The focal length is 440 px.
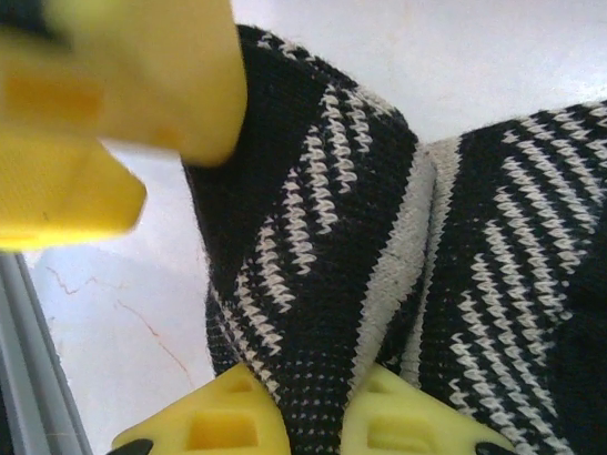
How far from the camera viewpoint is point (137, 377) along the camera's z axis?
0.538 feet

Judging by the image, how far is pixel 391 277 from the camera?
0.08 m

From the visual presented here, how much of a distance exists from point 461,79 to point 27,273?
0.870ft

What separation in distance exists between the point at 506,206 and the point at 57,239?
0.10 m

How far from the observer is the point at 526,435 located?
6.8cm

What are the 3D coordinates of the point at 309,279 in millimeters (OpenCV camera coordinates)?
(1, 9, 74)

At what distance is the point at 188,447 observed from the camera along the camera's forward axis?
0.215ft

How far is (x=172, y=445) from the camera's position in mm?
63

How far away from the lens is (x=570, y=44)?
0.334ft

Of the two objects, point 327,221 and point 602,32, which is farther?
point 602,32

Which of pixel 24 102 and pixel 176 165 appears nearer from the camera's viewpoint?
pixel 24 102

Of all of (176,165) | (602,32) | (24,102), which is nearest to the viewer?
(24,102)

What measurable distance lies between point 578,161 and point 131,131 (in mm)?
79

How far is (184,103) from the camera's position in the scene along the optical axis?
2.47 inches

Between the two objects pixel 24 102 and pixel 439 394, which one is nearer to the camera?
pixel 24 102

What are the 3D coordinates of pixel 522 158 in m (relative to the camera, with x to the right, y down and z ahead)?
(0.045, -0.014, 0.088)

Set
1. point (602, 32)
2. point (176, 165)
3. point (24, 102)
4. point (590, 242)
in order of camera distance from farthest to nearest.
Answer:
1. point (176, 165)
2. point (602, 32)
3. point (590, 242)
4. point (24, 102)

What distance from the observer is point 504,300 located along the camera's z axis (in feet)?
0.26

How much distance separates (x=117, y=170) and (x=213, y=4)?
69 mm

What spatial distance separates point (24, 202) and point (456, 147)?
102 mm

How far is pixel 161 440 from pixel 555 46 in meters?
0.12

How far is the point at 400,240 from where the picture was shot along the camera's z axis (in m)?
0.08

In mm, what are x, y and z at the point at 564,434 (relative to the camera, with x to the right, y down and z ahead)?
(41, 33, 67)
